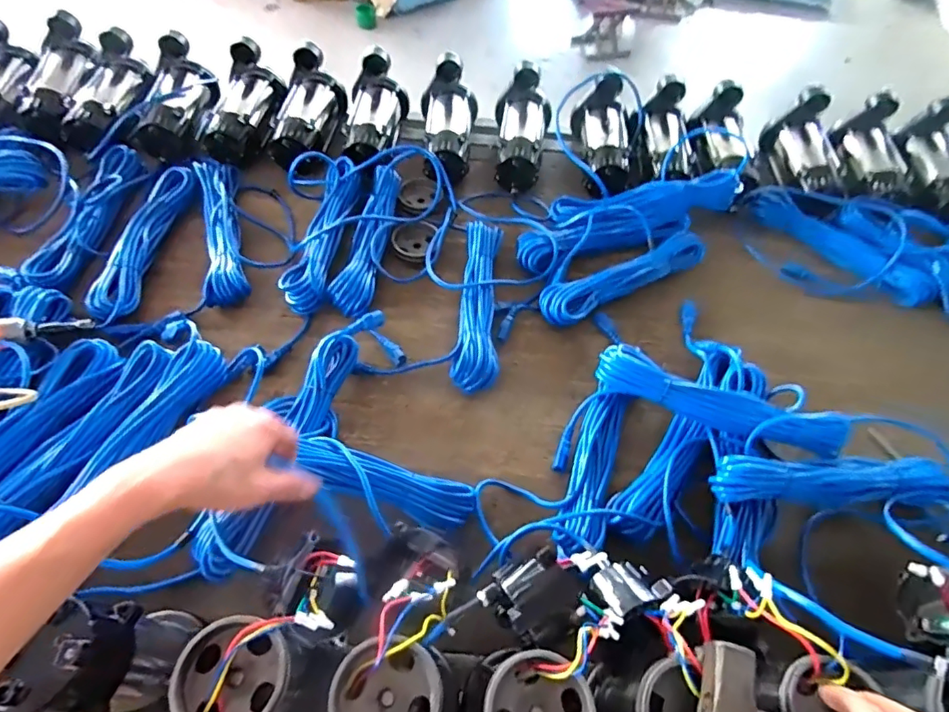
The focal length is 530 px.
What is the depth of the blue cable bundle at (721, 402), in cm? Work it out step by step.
Edge pixels: (597, 365), (844, 444)
Actual span ≈ 36.0 cm
Apparent span = √((844 - 597)² + (444 - 365)²) = 259 px
Distance = focal length · actual span / apparent span = 530 · 36.0 / 259 = 73.7 cm
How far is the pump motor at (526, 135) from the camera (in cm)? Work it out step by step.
Edge pixels: (533, 64), (504, 190)
Actual span ≈ 27.0 cm
Apparent span = √((533 - 504)² + (190 - 64)²) = 129 px
Distance = focal length · actual span / apparent span = 530 · 27.0 / 129 = 110.9 cm
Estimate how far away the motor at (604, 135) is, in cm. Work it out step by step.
Edge pixels: (604, 74), (617, 193)
Actual span ≈ 24.4 cm
Apparent span = √((617 - 604)² + (193 - 74)²) = 120 px
Distance = focal length · actual span / apparent span = 530 · 24.4 / 120 = 107.8 cm
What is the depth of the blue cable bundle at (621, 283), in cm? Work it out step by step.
Edge pixels: (541, 313), (704, 245)
Actual span ≈ 31.5 cm
Apparent span = √((704 - 541)² + (313 - 245)²) = 177 px
Distance = focal length · actual span / apparent span = 530 · 31.5 / 177 = 94.3 cm
